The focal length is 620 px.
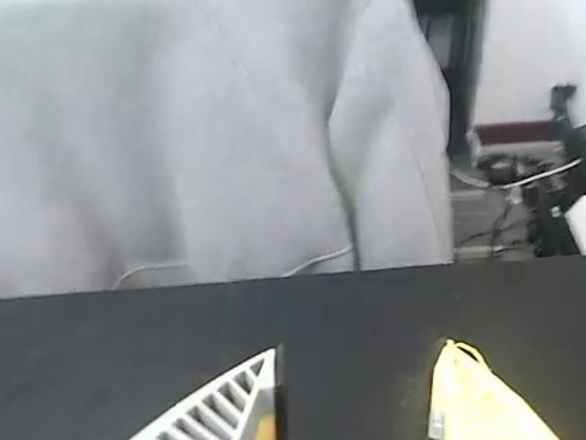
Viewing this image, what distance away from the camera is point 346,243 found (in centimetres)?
66.6

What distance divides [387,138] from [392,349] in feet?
0.744

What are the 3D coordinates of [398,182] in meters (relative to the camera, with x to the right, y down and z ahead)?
(0.108, -0.038, 0.635)

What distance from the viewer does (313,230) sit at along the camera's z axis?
646 mm

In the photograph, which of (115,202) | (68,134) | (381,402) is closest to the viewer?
(381,402)

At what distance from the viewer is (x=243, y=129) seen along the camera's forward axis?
0.585m

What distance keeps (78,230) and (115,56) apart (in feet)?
0.634

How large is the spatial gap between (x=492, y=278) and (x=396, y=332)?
0.102 m

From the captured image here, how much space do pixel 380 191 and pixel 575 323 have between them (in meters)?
0.235

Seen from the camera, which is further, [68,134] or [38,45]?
[68,134]

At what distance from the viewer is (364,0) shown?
21.66 inches

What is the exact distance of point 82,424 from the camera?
46.1 cm

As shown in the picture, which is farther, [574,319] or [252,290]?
[252,290]

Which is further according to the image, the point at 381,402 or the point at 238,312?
the point at 238,312

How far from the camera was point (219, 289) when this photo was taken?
1.796 feet

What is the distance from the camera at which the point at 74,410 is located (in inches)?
18.49

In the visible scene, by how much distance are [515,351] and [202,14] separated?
37.1 centimetres

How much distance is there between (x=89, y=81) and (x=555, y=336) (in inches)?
17.53

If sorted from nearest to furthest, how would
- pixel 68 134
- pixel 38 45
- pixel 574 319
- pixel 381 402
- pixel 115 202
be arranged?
pixel 381 402 < pixel 574 319 < pixel 38 45 < pixel 68 134 < pixel 115 202

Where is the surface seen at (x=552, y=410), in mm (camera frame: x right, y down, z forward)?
(184, 135, 430)

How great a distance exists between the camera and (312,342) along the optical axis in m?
0.495

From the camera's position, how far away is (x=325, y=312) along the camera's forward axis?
517mm

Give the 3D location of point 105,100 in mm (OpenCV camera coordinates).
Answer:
(-168, -107, 572)
